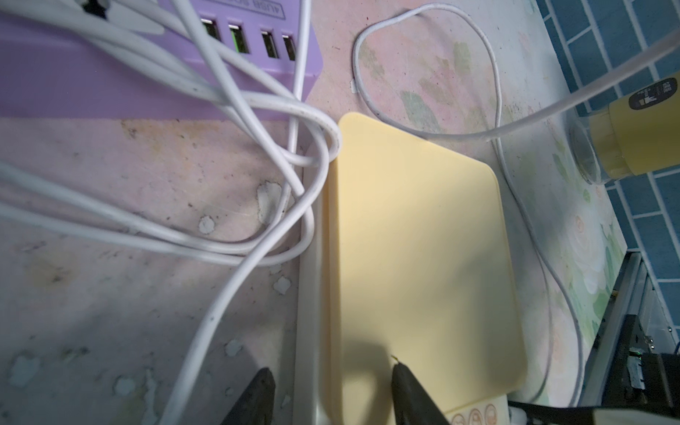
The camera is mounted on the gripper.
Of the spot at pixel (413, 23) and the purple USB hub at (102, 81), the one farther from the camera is the spot at pixel (413, 23).
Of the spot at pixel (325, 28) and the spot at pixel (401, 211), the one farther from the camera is the spot at pixel (325, 28).
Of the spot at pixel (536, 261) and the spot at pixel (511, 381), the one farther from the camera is the spot at pixel (536, 261).
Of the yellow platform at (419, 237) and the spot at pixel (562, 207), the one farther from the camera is the spot at pixel (562, 207).
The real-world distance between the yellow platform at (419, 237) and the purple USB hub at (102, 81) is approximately 0.133 m.
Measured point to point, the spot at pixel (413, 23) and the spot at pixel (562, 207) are 0.281 m apart.
